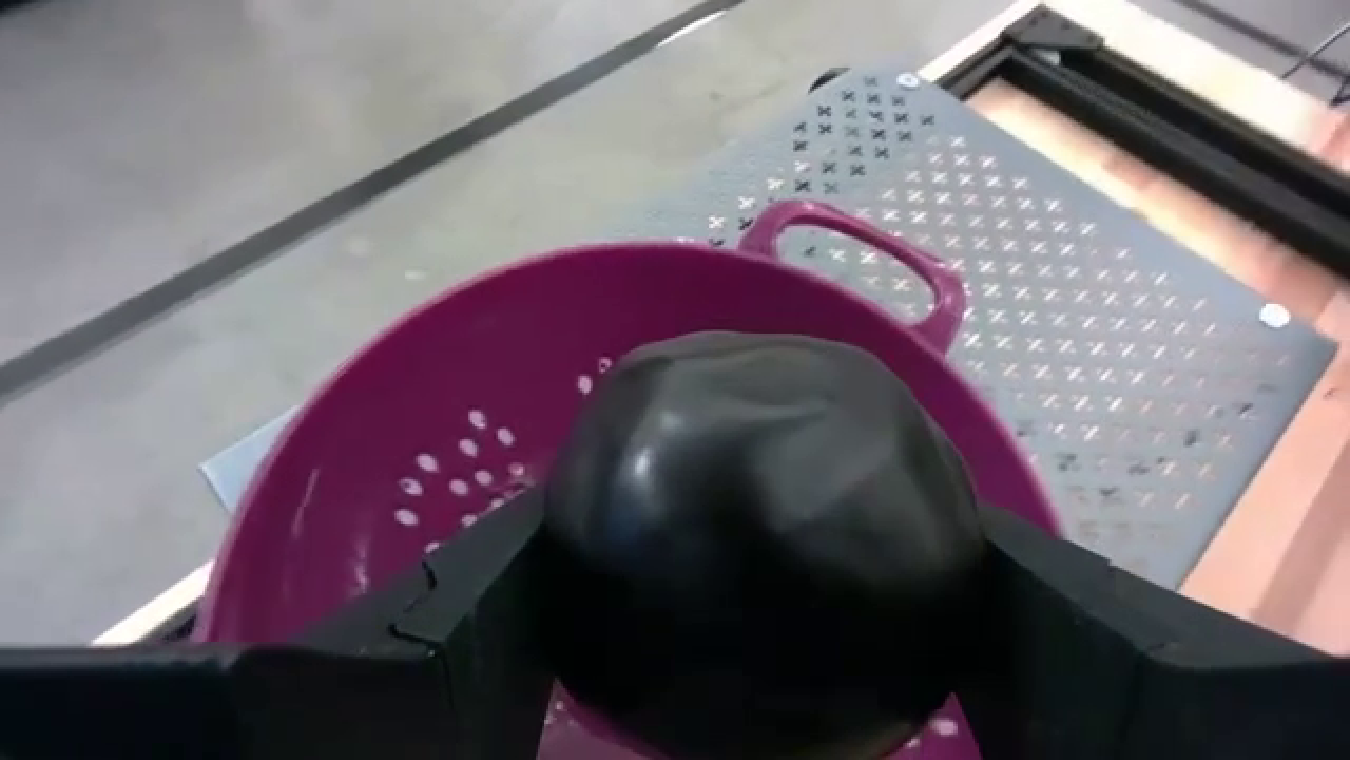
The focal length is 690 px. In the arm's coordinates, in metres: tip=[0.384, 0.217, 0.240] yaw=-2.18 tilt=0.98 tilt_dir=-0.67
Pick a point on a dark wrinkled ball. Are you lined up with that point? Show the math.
Dark wrinkled ball: pixel (762, 537)
Spot straight below the gripper: (744, 505)
Gap right in the image ~ -0.005 m (measured in the arm's xy plane; from this camera angle, the point appears right of the landing spot)
Gap up in the image ~ -0.019 m
Image right, in the arm's axes = (cos(yaw), sin(yaw)) = (cos(-2.18), sin(-2.18)) = (-0.572, -0.820)
Image up, in the arm's axes = (-sin(yaw), cos(yaw)) = (0.820, -0.572)
Move = gap right * image right + gap up * image up = -0.005 * (-0.572, -0.820) + (-0.019) * (0.820, -0.572) = (-0.013, 0.015) m
Goal = tip + move = (0.384, 0.217) + (-0.013, 0.015) = (0.371, 0.232) m
Length of the move = sqrt((-0.013)**2 + 0.015**2) = 0.01985 m
Lined up (within 0.02 m)? 0.01985 < 0.02, so yes
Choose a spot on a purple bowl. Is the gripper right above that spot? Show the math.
Purple bowl: pixel (380, 442)
Spot straight below the gripper: (744, 505)
Gap right in the image ~ -0.074 m
Gap up in the image ~ 0.030 m
Image right, in the arm's axes = (cos(yaw), sin(yaw)) = (cos(-2.18), sin(-2.18)) = (-0.572, -0.820)
Image up, in the arm's axes = (-sin(yaw), cos(yaw)) = (0.820, -0.572)
Move = gap right * image right + gap up * image up = -0.074 * (-0.572, -0.820) + 0.030 * (0.820, -0.572) = (0.067, 0.044) m
Goal = tip + move = (0.384, 0.217) + (0.067, 0.044) = (0.451, 0.261) m
Length of the move = sqrt(0.067**2 + 0.044**2) = 0.080 m
Lined up (within 0.02 m)? 0.080 >= 0.02, so no
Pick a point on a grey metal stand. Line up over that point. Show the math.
Grey metal stand: pixel (1097, 317)
Spot straight below the gripper: (744, 505)
Gap right in the image ~ 0.146 m
Gap up in the image ~ 0.113 m
Image right, in the arm's axes = (cos(yaw), sin(yaw)) = (cos(-2.18), sin(-2.18)) = (-0.572, -0.820)
Image up, in the arm's axes = (-sin(yaw), cos(yaw)) = (0.820, -0.572)
Move = gap right * image right + gap up * image up = 0.146 * (-0.572, -0.820) + 0.113 * (0.820, -0.572) = (0.009, -0.184) m
Goal = tip + move = (0.384, 0.217) + (0.009, -0.184) = (0.393, 0.033) m
Length of the move = sqrt(0.009**2 + (-0.184)**2) = 0.184 m
Lined up before the move (within 0.02 m)? 0.184 >= 0.02, so no
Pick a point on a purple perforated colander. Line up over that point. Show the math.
Purple perforated colander: pixel (422, 423)
Spot straight below the gripper: (744, 505)
Gap right in the image ~ -0.066 m
Gap up in the image ~ 0.037 m
Image right, in the arm's axes = (cos(yaw), sin(yaw)) = (cos(-2.18), sin(-2.18)) = (-0.572, -0.820)
Image up, in the arm's axes = (-sin(yaw), cos(yaw)) = (0.820, -0.572)
Move = gap right * image right + gap up * image up = -0.066 * (-0.572, -0.820) + 0.037 * (0.820, -0.572) = (0.068, 0.033) m
Goal = tip + move = (0.384, 0.217) + (0.068, 0.033) = (0.452, 0.250) m
Length of the move = sqrt(0.068**2 + 0.033**2) = 0.076 m
Lined up before the move (within 0.02 m)? 0.076 >= 0.02, so no
